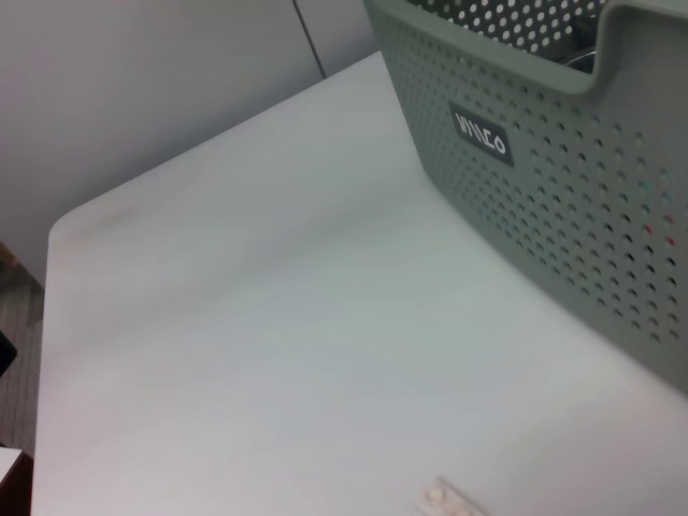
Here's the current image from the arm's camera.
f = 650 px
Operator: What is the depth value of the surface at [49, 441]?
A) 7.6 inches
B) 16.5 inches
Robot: B) 16.5 inches
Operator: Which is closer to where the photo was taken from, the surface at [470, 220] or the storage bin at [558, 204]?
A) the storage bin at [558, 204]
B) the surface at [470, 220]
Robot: A) the storage bin at [558, 204]
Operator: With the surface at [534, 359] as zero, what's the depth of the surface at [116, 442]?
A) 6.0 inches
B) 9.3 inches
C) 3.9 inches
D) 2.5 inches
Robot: D) 2.5 inches
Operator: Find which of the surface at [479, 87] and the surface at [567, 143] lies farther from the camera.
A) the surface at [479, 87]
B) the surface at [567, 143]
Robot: A) the surface at [479, 87]
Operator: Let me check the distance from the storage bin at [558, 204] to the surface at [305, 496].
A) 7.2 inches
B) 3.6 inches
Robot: A) 7.2 inches
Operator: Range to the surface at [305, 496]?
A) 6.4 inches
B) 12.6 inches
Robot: B) 12.6 inches
